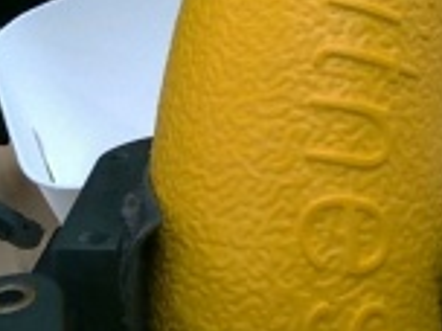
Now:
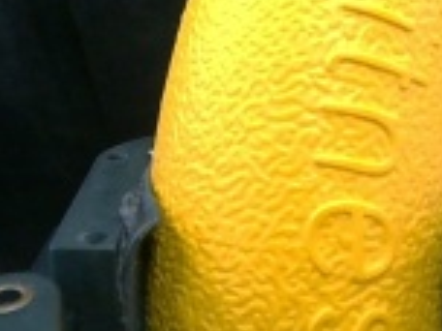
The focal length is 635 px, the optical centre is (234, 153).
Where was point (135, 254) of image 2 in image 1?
on the gripper
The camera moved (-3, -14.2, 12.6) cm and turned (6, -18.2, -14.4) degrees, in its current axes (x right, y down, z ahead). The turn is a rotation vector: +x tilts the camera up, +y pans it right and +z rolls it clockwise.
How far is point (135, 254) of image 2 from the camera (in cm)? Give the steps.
Same point in image 1: it moves with the camera, so can't triangulate
Depth by eye ~ 7.5 cm
